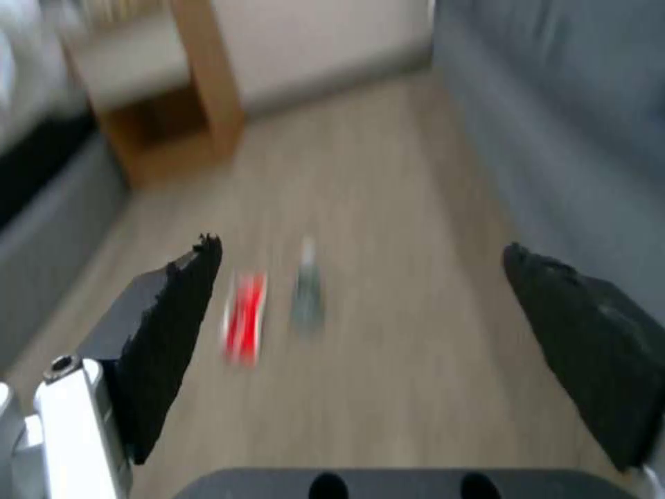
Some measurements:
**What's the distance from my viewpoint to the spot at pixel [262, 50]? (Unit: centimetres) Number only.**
138.4

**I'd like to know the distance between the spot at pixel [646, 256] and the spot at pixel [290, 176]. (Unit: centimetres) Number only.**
93.3

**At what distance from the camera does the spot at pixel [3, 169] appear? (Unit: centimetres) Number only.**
90.0

